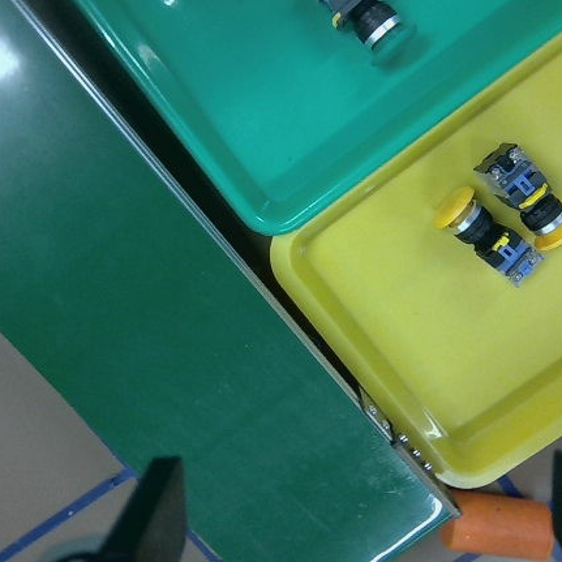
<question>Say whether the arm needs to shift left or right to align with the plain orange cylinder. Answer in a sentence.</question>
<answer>For alignment with the plain orange cylinder, the direction of travel is right.</answer>
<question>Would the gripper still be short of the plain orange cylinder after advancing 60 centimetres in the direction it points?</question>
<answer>no</answer>
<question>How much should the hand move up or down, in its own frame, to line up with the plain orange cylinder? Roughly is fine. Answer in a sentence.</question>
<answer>In the gripper frame, the vertical correction needed to align with the plain orange cylinder is 19 centimetres down.</answer>
